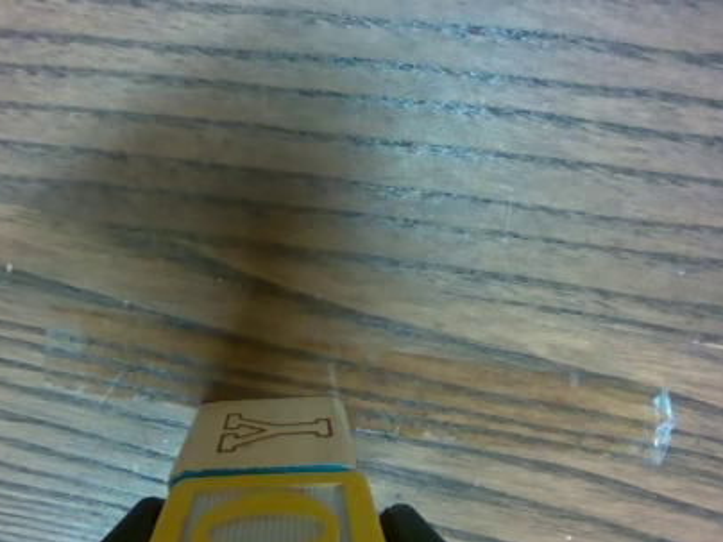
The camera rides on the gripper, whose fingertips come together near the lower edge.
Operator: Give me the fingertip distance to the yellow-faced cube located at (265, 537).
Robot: 2.4cm
